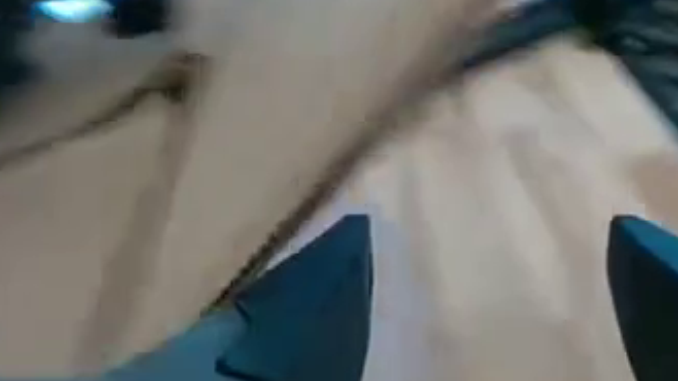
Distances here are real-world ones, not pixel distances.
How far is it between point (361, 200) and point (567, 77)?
0.222m

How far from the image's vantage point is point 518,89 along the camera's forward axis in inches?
23.94

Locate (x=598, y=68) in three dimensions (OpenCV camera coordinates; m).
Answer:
(0.239, -0.112, 0.582)

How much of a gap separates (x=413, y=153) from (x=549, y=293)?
214 mm

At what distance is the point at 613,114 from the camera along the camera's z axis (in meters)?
0.528

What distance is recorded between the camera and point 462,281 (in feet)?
1.534

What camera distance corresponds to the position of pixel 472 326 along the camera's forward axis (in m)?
0.436

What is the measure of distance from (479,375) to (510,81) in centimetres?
31.9

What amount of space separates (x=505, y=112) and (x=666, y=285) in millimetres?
529

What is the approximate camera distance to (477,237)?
0.492 metres

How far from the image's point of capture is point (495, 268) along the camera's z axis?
0.465 m

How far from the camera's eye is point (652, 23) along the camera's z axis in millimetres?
625

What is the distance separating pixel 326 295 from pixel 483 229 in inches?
17.06

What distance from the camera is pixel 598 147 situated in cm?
50.6

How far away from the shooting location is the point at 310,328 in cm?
7.1

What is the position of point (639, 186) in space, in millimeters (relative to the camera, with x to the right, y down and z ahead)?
(218, -2, 459)

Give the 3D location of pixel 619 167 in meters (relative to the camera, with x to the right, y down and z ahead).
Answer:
(0.212, -0.017, 0.481)
